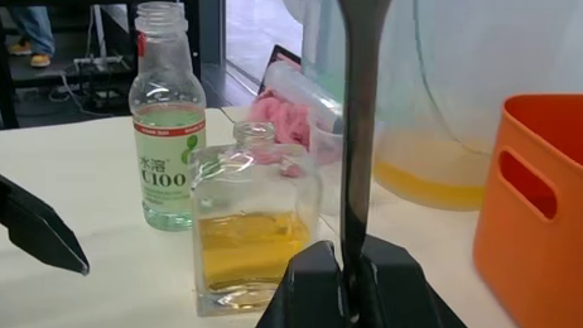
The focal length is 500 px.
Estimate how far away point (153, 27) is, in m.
0.384
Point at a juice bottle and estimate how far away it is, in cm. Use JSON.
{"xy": [169, 119], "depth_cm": 41.2}
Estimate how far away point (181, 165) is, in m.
0.431
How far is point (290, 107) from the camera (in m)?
0.631
